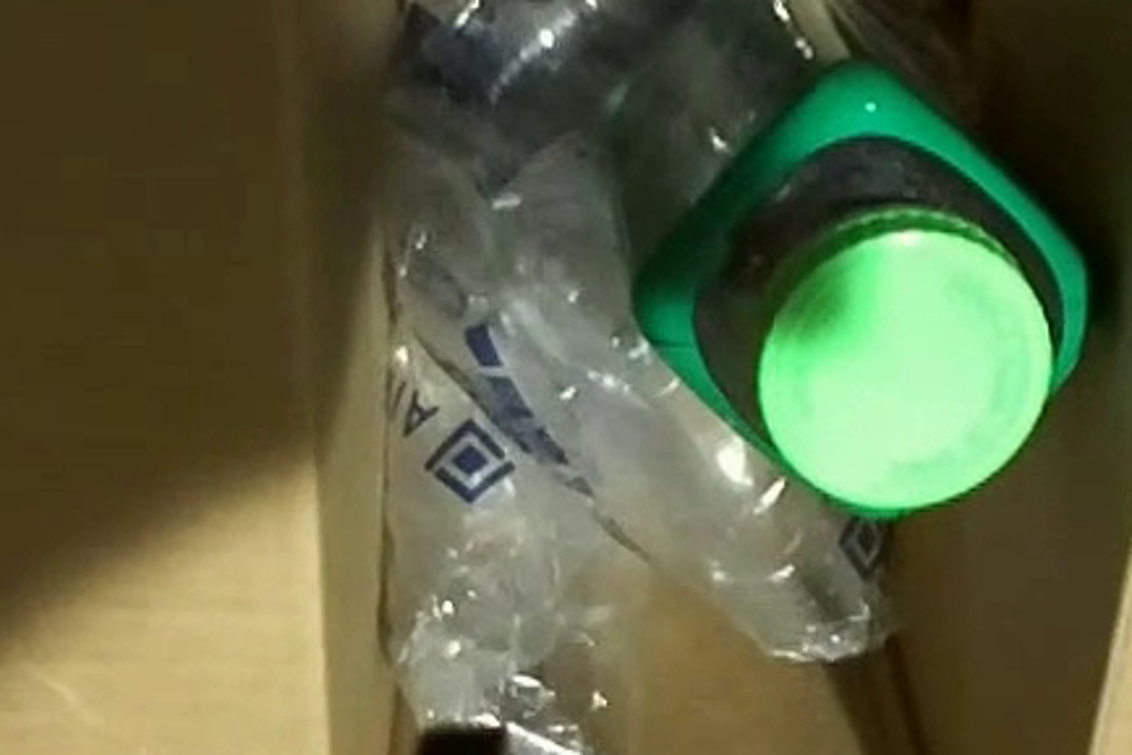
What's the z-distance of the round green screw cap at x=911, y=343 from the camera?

About 0.368 m

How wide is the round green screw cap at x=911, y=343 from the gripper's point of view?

About 0.056 m

